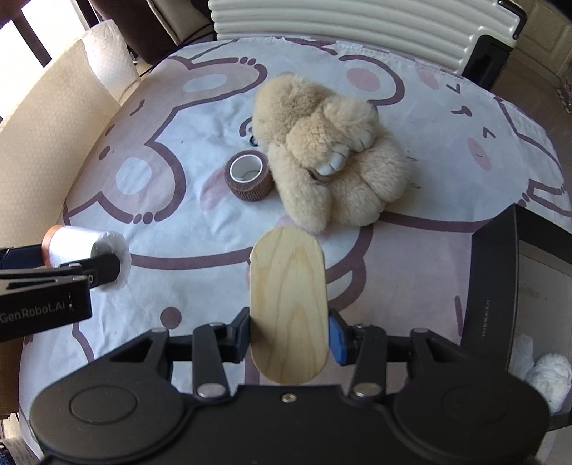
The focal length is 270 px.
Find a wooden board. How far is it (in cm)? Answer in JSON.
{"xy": [289, 299], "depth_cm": 12.6}
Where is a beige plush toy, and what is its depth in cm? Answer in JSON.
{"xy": [336, 165], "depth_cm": 18.1}
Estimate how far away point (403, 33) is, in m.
0.26
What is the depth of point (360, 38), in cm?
29.7
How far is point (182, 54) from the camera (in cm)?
34.0
